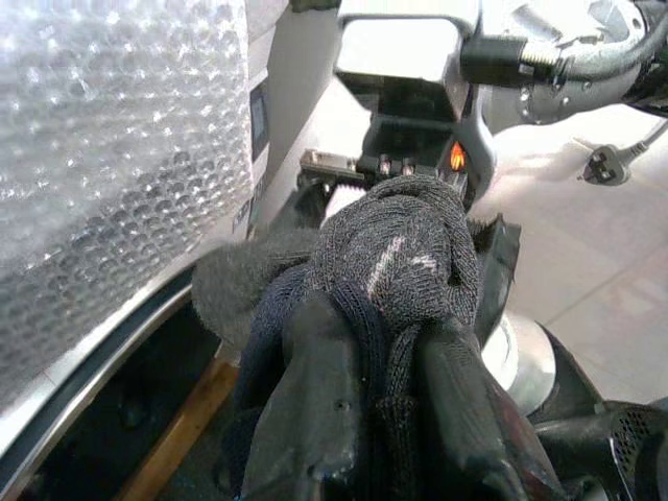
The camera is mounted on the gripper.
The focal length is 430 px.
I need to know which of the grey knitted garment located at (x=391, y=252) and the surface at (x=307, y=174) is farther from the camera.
In this photo, of the grey knitted garment located at (x=391, y=252) and the surface at (x=307, y=174), the more distant one is the surface at (x=307, y=174).
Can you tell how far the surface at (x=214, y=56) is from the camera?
Relative to the camera, the surface at (x=214, y=56) sits at a depth of 16cm.
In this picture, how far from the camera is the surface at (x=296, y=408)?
The distance from the camera to the surface at (x=296, y=408) is 6cm.
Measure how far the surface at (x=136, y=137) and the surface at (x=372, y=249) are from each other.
A string stretched from the surface at (x=136, y=137) to the surface at (x=372, y=249) would measure 10cm.
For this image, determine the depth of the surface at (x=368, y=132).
Looking through the camera, the surface at (x=368, y=132) is about 18cm away.
